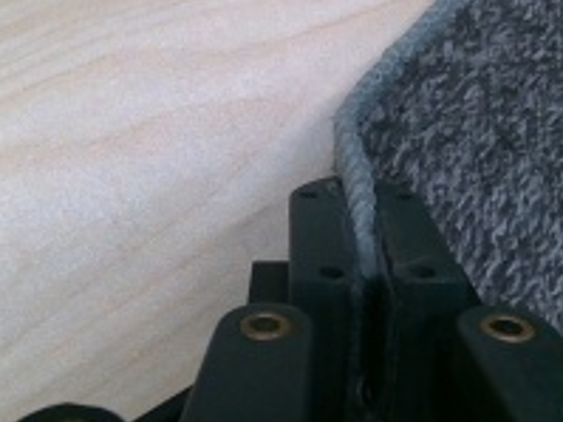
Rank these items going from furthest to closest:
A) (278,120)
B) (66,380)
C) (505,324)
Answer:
1. (278,120)
2. (66,380)
3. (505,324)

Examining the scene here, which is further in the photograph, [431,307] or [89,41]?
[89,41]

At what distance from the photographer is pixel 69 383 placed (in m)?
0.11

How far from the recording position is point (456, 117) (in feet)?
0.40

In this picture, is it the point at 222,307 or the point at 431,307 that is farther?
the point at 222,307

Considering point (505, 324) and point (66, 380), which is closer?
point (505, 324)

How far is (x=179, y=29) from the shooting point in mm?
133

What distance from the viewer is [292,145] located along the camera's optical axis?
0.12 meters

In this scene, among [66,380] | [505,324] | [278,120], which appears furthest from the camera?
[278,120]

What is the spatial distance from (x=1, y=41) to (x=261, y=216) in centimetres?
6.7

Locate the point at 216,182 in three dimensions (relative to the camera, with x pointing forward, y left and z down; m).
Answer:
(0.121, 0.013, -0.006)

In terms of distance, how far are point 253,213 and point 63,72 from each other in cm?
5.0

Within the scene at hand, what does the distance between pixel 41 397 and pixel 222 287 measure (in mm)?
36

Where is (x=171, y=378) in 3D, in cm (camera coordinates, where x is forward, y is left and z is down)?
(10.8, 1.9, 2.9)

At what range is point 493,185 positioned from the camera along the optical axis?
0.12 metres

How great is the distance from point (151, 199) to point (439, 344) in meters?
0.06

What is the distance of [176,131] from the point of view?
0.12 metres

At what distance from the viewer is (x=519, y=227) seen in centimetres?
11.5

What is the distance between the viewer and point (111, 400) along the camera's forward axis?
4.17 inches

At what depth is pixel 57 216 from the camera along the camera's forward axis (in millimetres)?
117

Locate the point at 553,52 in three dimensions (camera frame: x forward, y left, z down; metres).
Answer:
(0.133, -0.060, -0.035)

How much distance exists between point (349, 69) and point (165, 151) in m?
0.04

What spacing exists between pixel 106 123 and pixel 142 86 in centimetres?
1.1
